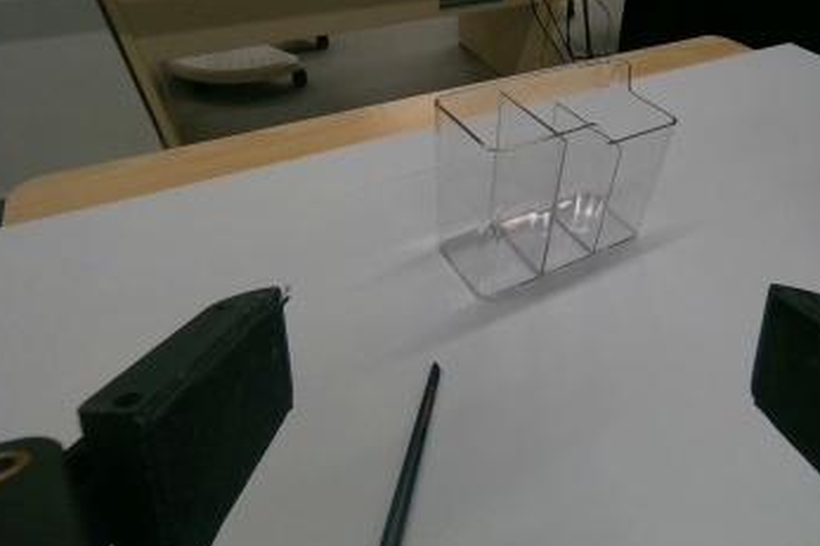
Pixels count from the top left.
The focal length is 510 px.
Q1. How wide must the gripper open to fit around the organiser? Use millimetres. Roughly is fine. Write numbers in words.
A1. One hundred thirty-six millimetres.

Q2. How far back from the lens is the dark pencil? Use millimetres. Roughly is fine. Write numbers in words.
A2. Two hundred fourteen millimetres.

